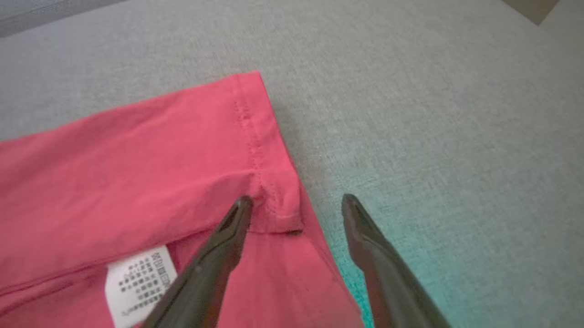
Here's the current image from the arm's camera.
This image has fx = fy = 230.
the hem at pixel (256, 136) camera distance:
4.8 inches.
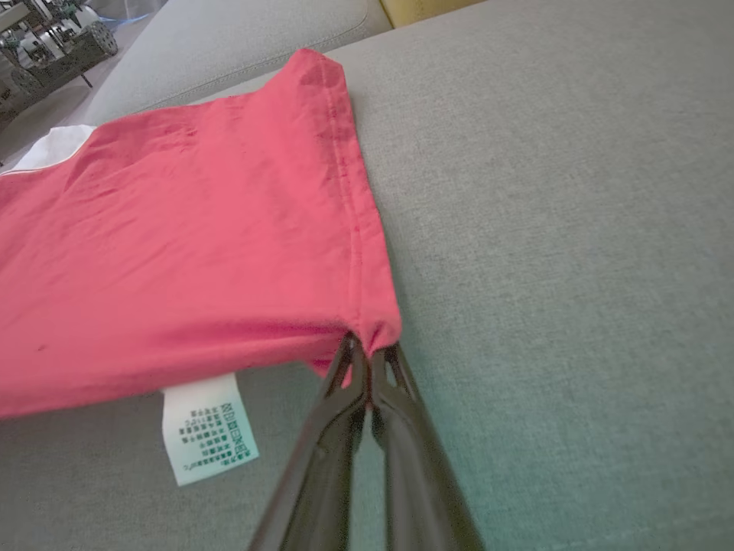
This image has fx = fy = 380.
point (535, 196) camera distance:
7.9 inches.
